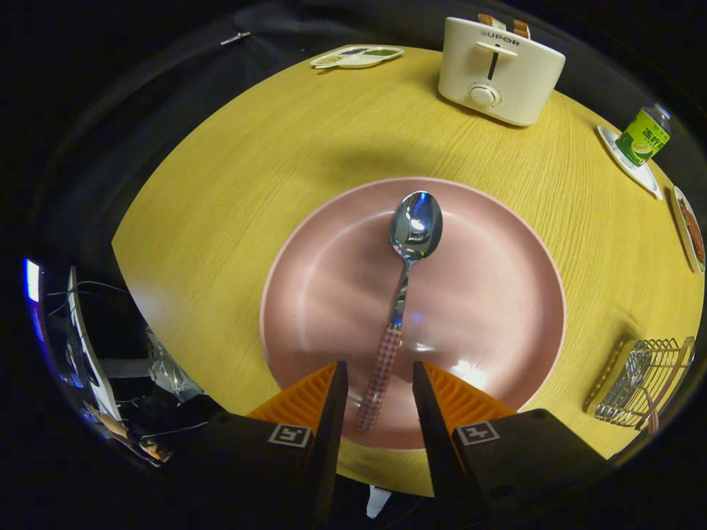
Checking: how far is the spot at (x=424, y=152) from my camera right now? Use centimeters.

Close to 19.3 centimeters.

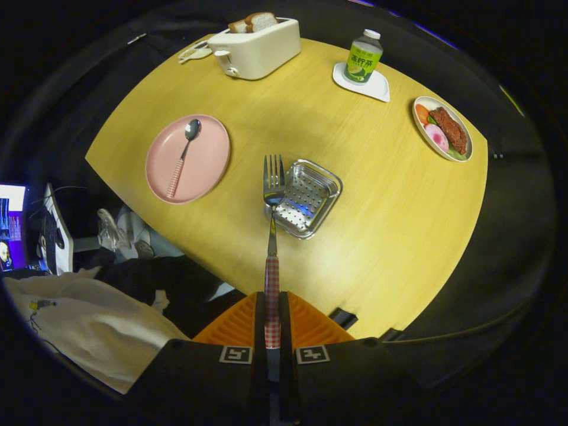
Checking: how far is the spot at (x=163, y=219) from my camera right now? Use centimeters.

Close to 35.0 centimeters.

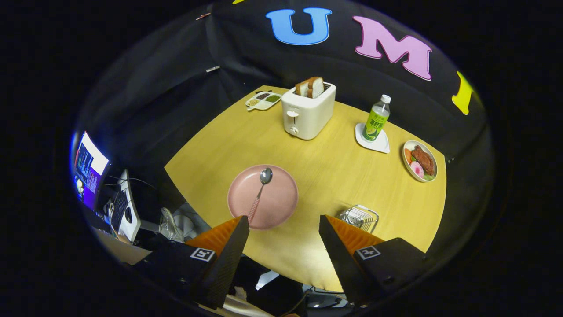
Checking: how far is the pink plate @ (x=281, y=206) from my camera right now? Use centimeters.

Close to 36.5 centimeters.

